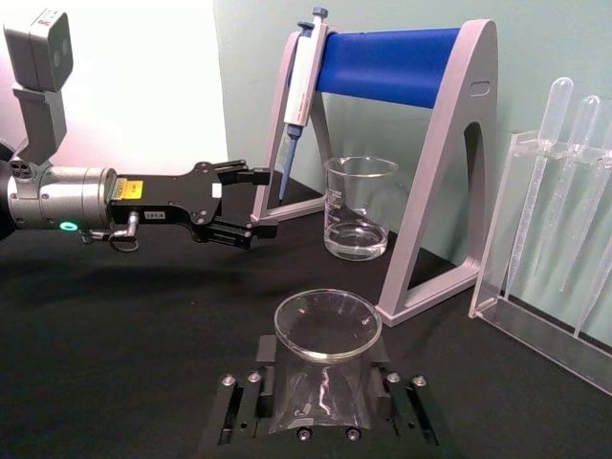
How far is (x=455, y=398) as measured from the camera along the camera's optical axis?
296 millimetres

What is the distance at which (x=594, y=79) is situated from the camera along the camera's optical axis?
1.043ft

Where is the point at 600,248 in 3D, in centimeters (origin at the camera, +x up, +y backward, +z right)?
(-1.7, -33.7, 26.8)

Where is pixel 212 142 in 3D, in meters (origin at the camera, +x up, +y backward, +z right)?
(0.241, -1.045, -0.252)

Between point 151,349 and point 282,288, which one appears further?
point 282,288

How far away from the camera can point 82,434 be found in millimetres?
267

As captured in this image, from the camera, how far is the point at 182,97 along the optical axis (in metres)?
0.958

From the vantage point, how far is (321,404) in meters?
0.139

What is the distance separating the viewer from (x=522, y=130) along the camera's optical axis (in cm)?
37.9

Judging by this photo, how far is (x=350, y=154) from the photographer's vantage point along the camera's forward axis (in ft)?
2.043

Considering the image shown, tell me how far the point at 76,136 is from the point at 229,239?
75.9 cm

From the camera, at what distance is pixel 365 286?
43.8cm

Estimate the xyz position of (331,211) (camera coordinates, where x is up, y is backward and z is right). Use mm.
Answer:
(23, -479, 35)

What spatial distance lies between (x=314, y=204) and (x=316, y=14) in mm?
291

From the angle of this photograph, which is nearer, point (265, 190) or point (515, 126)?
point (515, 126)

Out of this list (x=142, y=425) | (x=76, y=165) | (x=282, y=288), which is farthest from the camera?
(x=76, y=165)

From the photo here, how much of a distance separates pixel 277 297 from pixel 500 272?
23.2cm

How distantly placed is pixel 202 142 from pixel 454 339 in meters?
0.866

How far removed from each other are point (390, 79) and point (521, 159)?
0.146m

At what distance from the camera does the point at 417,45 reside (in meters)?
0.349

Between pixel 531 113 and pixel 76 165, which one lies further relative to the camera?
pixel 76 165

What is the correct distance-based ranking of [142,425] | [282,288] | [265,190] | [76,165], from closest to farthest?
[142,425] → [282,288] → [265,190] → [76,165]

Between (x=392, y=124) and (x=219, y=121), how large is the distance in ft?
2.066
